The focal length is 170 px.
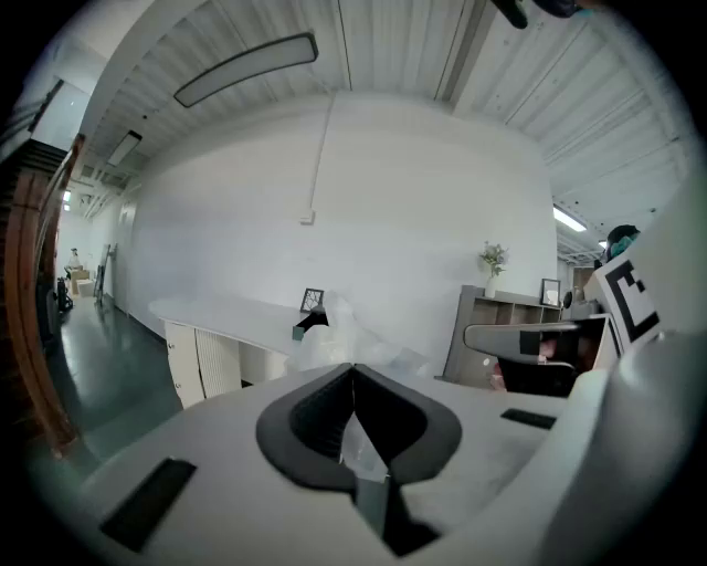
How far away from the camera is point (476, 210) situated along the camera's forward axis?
89.7 centimetres

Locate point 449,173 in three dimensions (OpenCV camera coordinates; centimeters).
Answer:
(63.3, -73.3, 90.1)

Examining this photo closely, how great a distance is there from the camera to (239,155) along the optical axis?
100.6cm

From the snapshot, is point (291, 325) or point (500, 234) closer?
point (291, 325)

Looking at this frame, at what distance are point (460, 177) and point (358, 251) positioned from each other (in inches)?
34.05

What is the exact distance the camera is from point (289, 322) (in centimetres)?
73.7

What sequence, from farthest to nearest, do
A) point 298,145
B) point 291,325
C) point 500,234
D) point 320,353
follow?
point 298,145 > point 500,234 > point 291,325 > point 320,353

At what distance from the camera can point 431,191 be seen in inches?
36.05

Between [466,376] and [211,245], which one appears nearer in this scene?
[466,376]

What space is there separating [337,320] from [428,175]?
3.848 feet

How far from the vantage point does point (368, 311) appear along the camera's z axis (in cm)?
96.5

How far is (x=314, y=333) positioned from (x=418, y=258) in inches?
36.44

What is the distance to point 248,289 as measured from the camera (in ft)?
3.354

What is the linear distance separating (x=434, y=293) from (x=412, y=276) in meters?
0.169

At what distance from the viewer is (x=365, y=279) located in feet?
3.157

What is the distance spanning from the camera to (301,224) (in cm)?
98.2

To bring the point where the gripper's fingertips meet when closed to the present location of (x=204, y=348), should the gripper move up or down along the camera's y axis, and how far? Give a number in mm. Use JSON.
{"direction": "down", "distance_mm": 242}

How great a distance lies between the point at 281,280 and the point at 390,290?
67.5 centimetres

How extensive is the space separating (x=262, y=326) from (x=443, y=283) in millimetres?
976

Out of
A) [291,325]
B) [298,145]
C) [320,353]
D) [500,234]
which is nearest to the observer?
[320,353]

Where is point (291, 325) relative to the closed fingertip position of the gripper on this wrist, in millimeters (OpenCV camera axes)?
(-283, 133, 587)

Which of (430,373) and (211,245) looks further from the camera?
(211,245)

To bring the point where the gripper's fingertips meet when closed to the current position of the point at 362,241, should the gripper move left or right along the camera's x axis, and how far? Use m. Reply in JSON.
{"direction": "right", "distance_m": 0.047}

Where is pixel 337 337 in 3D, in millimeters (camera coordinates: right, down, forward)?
(-12, 42, 126)

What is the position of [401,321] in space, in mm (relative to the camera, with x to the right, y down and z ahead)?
(284, 224, 952)

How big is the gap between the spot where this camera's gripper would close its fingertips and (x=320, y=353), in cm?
3.3

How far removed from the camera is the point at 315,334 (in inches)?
4.98
